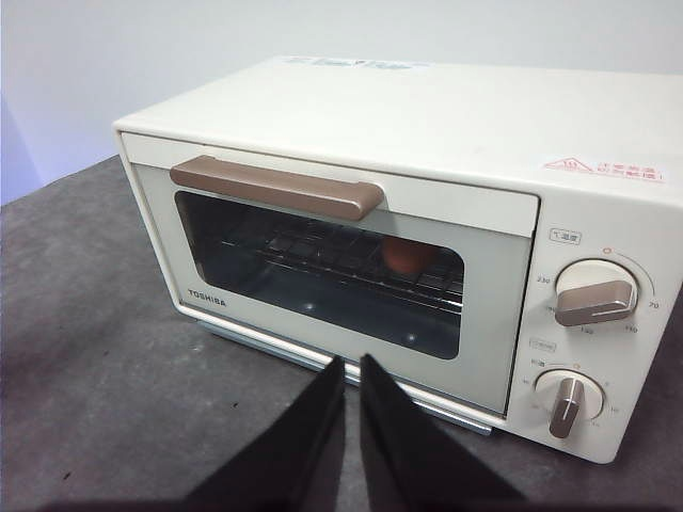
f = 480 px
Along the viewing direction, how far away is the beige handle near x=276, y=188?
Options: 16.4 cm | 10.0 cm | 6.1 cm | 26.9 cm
26.9 cm

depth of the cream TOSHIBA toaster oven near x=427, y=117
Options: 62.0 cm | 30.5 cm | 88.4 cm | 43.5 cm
30.5 cm

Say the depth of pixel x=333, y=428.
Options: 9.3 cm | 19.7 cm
9.3 cm

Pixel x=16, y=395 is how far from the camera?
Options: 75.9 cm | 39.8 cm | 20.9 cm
39.8 cm

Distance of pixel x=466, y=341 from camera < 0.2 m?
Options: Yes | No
No

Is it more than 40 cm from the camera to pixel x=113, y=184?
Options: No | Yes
Yes

